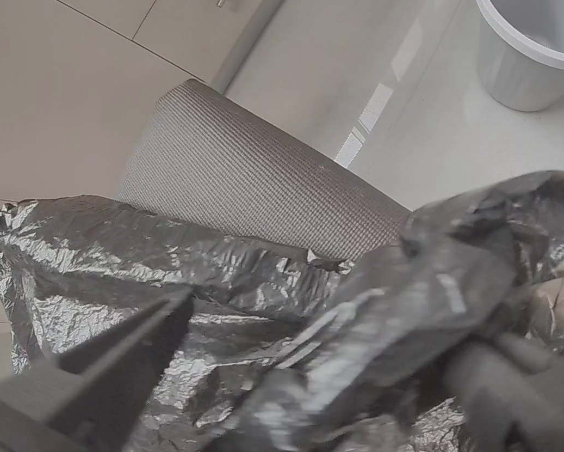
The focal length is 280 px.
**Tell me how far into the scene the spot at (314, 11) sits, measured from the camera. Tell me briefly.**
Maybe 583 mm.

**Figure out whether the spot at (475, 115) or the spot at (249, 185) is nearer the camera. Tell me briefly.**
It's the spot at (249, 185).

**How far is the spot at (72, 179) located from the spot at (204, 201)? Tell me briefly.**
Straight line: 519 mm.

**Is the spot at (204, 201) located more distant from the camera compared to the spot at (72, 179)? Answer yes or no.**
No.

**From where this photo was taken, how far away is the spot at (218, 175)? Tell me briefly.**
152 mm, roughly.

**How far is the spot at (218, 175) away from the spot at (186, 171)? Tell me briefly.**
25 mm

